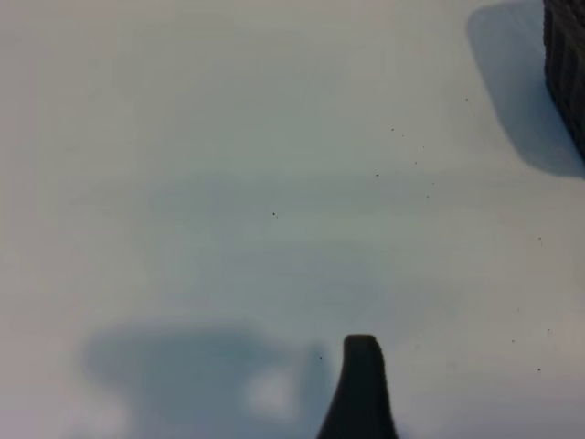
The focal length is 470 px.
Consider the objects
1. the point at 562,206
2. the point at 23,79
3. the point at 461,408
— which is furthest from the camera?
the point at 23,79

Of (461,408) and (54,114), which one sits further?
(54,114)

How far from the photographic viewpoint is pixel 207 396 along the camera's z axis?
31.2 centimetres

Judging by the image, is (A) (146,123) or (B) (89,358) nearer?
(B) (89,358)

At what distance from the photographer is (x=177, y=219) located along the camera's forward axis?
0.382m

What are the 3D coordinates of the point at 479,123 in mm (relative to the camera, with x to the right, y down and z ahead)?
(159, -74, 418)

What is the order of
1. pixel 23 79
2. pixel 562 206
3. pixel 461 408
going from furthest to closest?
pixel 23 79, pixel 562 206, pixel 461 408

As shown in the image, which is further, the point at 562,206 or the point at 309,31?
the point at 309,31

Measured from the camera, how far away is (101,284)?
355 mm

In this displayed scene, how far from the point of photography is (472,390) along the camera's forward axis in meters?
0.307

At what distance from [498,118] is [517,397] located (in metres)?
0.234

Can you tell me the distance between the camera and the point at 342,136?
417 millimetres

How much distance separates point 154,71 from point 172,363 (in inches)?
11.25

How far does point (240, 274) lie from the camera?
0.355 m

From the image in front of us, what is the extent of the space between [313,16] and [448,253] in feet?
0.968

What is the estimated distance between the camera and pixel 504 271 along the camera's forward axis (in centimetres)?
34.7

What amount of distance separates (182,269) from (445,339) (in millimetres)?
197

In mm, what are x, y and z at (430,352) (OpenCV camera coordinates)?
(89, 98, 320)

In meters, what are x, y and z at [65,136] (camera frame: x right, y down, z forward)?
(-0.210, -0.064, 0.429)

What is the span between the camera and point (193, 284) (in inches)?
13.87

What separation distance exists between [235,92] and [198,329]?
22.7cm

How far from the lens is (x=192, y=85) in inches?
17.98

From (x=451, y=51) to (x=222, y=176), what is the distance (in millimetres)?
257
